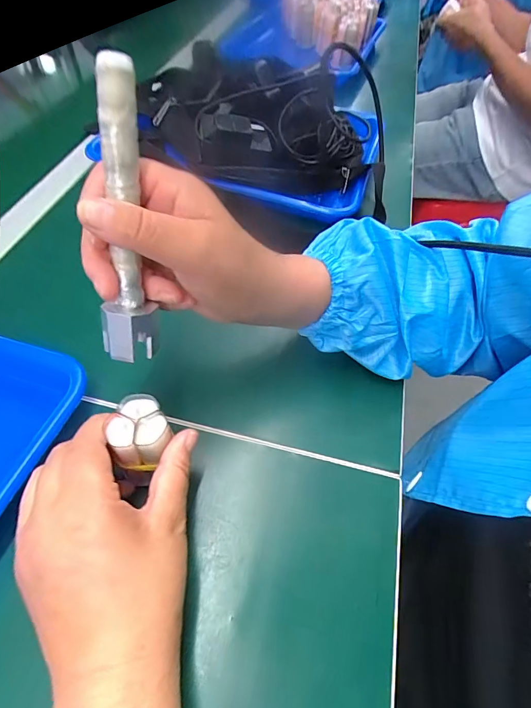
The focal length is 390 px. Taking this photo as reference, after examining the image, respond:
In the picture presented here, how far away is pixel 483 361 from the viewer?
32.0cm

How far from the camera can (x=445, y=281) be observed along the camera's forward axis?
29.3 centimetres

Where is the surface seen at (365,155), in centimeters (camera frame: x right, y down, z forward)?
(13.5, -26.7, 52.0)

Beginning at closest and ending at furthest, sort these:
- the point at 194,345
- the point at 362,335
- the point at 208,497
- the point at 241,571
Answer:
the point at 241,571, the point at 208,497, the point at 362,335, the point at 194,345

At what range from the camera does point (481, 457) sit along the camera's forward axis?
9.52 inches

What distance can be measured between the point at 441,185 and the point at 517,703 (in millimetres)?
1042

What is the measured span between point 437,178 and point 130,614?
1078mm

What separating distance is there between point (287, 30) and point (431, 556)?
0.874 metres

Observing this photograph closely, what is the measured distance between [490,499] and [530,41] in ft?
3.305

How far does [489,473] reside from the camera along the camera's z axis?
0.228 metres

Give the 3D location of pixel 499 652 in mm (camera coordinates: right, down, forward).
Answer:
(110, 140, 181)

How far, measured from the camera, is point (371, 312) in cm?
27.5

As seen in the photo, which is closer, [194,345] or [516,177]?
[194,345]

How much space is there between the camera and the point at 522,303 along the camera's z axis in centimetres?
25.7

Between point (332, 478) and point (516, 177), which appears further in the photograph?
point (516, 177)

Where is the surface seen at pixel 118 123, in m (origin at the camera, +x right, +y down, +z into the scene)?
(-0.068, -0.107, 0.180)

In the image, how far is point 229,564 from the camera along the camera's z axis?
23.8cm

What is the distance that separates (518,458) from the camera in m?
0.217

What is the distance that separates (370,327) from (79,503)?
212 mm

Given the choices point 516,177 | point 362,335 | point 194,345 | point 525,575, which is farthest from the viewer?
point 516,177

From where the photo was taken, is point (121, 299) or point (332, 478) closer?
point (121, 299)

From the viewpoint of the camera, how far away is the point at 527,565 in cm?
18.4

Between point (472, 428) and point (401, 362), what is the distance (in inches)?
2.65
